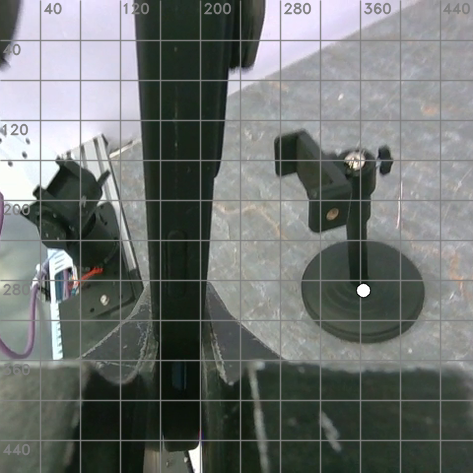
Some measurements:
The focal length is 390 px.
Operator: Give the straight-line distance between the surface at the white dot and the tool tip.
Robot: Approximately 10.8 inches
